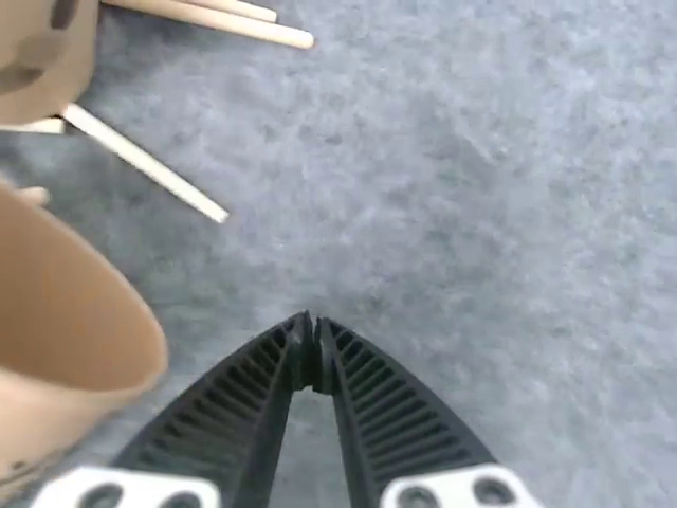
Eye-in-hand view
- depth from camera for the surface at 578,269
(Unit: inches) Format: JSON
- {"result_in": 7.0}
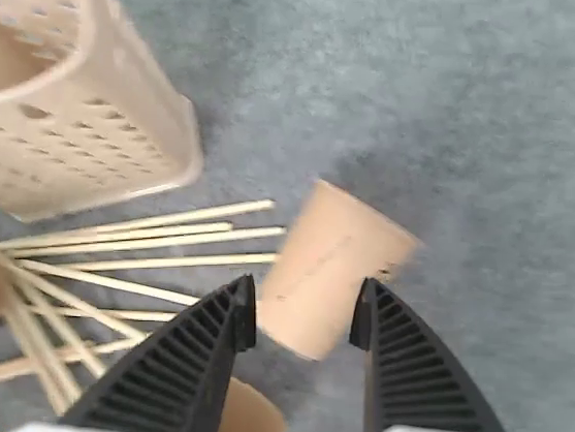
- depth from camera for the surface at 451,327
(Unit: inches) Format: JSON
- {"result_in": 11.4}
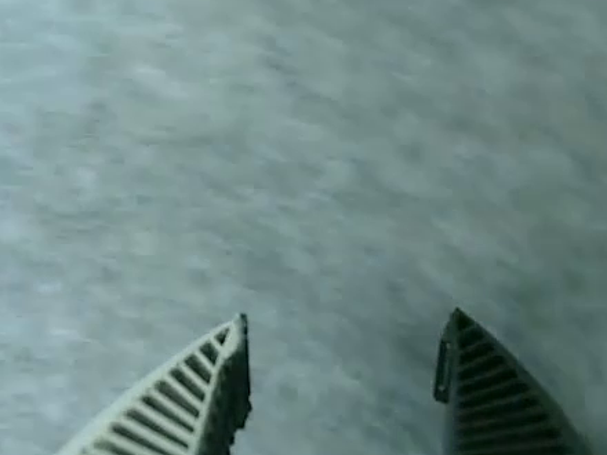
- depth from camera for the surface at 453,304
(Unit: inches) Format: JSON
- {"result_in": 8.1}
